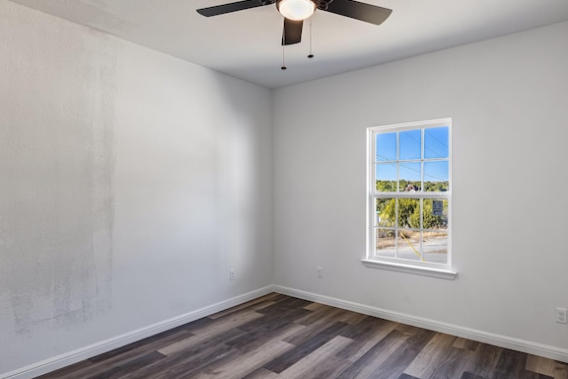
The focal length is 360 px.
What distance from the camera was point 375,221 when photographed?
3947 millimetres

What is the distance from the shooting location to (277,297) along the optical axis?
453 centimetres

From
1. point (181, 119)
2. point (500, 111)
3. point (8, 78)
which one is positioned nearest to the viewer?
point (8, 78)

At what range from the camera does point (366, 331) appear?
11.4 ft

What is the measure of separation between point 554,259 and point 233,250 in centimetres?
310

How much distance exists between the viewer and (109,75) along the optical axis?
3.08 m

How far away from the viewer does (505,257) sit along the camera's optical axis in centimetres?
307

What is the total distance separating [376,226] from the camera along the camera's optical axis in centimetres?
394

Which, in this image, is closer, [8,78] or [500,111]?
[8,78]

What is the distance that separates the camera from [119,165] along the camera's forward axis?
10.4ft

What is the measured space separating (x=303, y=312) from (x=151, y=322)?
1589 mm

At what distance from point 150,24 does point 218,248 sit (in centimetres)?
234

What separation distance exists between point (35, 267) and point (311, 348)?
226 centimetres

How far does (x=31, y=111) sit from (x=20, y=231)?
0.88 m

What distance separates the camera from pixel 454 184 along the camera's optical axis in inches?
132

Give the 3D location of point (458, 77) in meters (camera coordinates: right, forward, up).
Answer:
(1.63, 3.31, 1.05)

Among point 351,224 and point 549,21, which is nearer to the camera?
point 549,21

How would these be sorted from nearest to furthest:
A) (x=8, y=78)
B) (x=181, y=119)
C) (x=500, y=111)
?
(x=8, y=78) → (x=500, y=111) → (x=181, y=119)

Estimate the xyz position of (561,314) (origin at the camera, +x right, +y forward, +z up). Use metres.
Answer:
(2.20, 2.81, -0.99)

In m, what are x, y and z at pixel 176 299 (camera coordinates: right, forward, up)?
(-1.08, 3.60, -1.10)

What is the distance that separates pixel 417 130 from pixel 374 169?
610 mm

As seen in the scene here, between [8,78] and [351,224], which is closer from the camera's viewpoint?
[8,78]

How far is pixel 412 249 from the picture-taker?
3.69 meters
